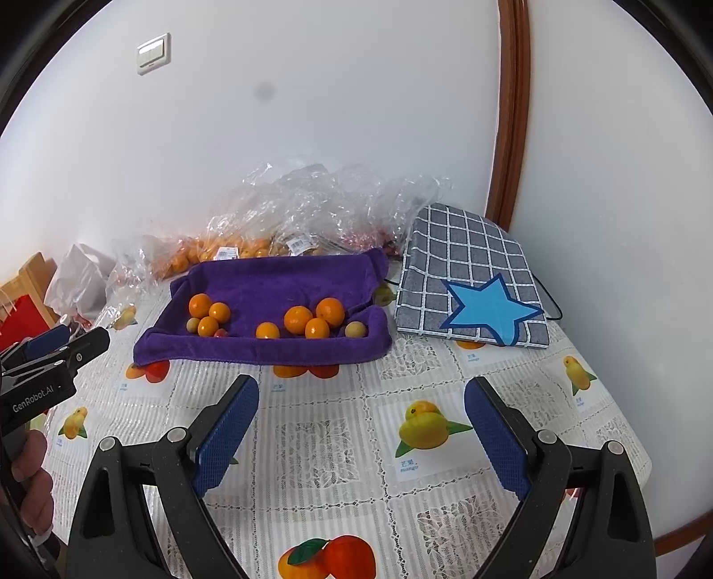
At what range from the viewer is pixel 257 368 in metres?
0.325

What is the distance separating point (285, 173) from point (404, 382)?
485 mm

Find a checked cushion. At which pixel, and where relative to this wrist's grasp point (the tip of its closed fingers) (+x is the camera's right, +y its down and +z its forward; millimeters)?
[468,267], offset (186, -97, 320)

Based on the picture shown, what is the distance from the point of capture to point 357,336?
1.135 feet

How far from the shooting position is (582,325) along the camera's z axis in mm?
409

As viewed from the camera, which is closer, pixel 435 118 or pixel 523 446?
pixel 523 446

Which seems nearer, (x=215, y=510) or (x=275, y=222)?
(x=215, y=510)

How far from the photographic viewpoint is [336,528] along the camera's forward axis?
0.178m

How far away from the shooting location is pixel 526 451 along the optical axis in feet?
0.201

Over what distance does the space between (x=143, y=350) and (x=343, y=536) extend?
0.358 metres

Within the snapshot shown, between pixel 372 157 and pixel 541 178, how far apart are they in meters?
0.382

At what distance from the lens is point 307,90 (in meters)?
0.431

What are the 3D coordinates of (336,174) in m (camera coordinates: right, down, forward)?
(-0.040, -0.214, 0.424)

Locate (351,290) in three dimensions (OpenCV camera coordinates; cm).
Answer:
(-1.4, -2.1, 44.7)

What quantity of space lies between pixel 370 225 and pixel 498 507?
0.471 m

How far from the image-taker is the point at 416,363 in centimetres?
33.1

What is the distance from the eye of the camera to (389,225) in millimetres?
476

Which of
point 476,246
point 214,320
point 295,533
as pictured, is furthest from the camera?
point 476,246
